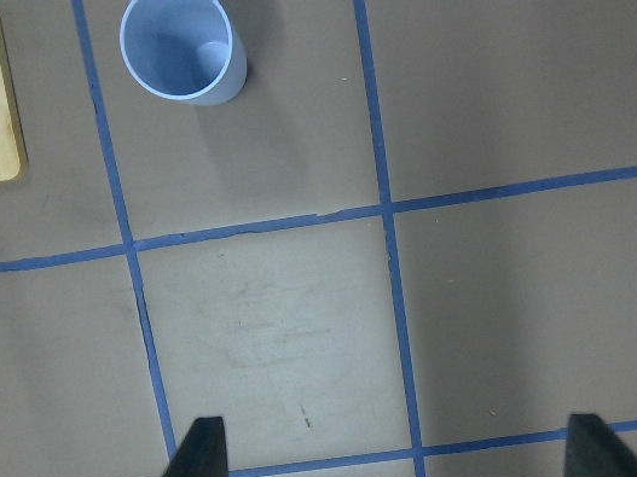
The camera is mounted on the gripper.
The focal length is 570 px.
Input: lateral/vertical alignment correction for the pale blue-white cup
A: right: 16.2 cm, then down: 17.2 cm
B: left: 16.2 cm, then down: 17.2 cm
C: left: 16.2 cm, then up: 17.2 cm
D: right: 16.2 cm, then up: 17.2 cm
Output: C
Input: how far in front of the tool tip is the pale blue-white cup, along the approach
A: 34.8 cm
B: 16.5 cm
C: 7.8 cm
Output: A
